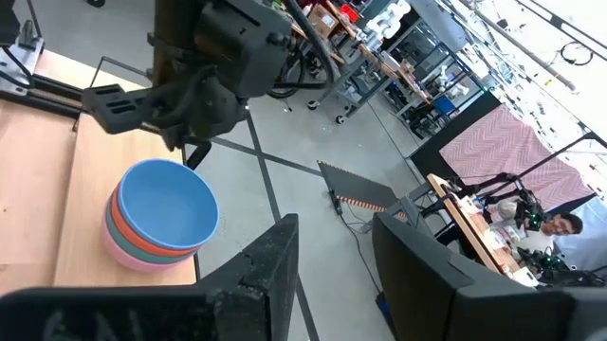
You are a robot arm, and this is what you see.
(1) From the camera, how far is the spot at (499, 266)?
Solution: roughly 189.9 cm
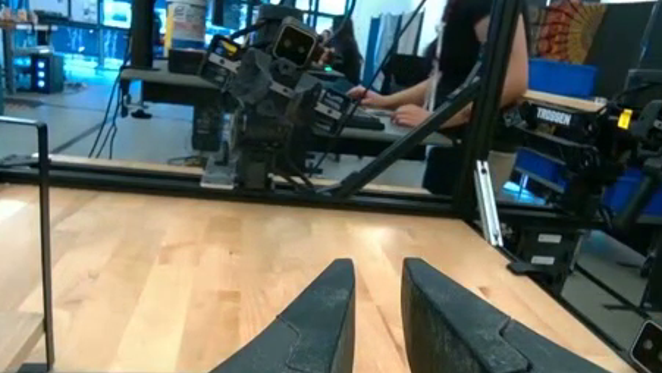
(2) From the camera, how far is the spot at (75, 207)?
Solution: roughly 63.7 cm
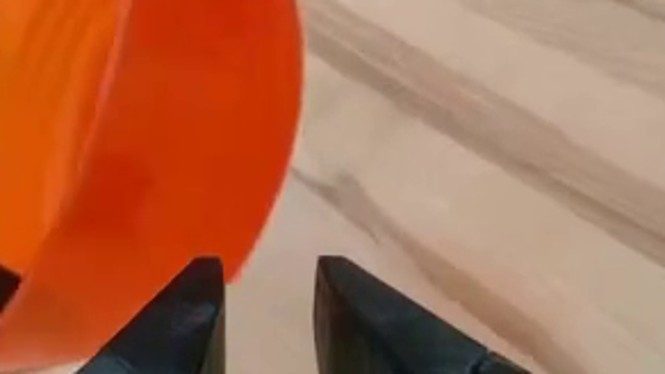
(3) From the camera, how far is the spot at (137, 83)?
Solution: roughly 11.0 cm
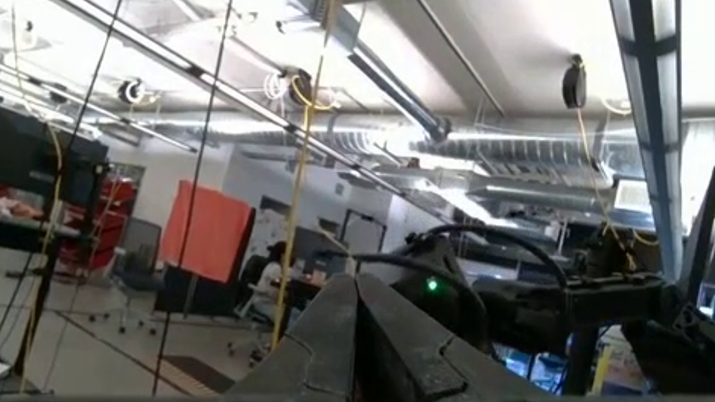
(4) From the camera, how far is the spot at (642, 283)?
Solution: roughly 50.2 cm
